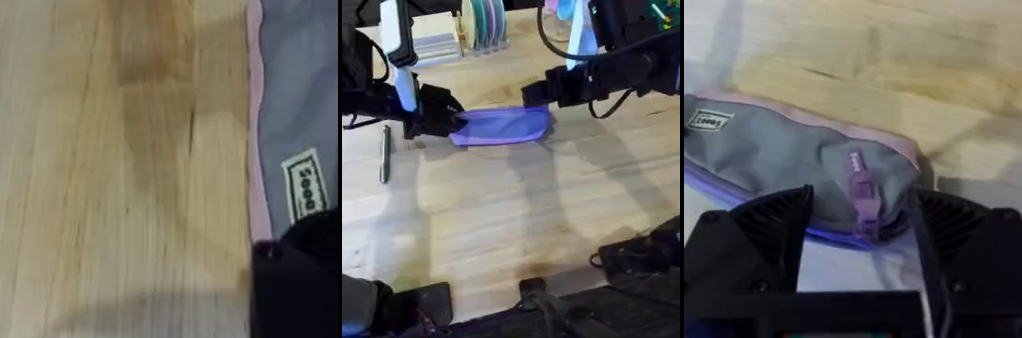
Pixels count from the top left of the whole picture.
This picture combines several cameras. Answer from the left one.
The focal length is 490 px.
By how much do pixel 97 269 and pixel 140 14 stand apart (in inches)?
6.44

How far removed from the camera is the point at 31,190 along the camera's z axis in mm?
296

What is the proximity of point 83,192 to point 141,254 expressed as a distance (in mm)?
51

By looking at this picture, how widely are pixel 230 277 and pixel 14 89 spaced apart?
177 mm

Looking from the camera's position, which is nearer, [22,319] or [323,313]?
[323,313]

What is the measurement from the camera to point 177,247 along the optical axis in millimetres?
269

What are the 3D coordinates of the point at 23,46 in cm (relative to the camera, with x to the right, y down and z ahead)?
(-9.0, -7.6, 33.3)

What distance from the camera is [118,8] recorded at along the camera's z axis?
33.2 cm

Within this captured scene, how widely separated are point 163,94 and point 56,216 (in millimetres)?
94

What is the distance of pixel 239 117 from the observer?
29.0 cm

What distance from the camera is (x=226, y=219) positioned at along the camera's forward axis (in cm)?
27.0

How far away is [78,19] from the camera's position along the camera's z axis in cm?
33.4

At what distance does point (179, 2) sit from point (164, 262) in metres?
0.168

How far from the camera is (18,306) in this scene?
0.274m

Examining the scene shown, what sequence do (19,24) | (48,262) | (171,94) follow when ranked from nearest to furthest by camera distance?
(48,262), (171,94), (19,24)

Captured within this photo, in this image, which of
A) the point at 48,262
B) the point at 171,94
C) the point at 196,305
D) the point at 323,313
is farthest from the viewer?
the point at 171,94

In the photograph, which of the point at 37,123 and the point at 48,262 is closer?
the point at 48,262

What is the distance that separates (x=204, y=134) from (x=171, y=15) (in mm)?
86

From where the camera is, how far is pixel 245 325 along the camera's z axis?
0.249m

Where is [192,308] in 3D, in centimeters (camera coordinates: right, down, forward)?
(1.2, 7.3, 25.6)

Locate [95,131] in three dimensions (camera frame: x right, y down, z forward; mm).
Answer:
(-42, -22, 303)

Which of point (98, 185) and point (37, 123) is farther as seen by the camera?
point (37, 123)

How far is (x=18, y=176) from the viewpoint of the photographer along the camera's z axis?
301 mm
